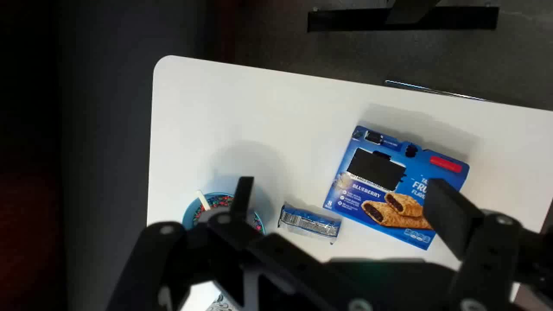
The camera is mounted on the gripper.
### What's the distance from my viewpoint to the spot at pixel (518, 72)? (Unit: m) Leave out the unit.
1.151

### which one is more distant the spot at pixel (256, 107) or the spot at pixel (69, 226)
spot at pixel (69, 226)

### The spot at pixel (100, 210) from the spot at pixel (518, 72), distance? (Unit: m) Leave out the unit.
1.569

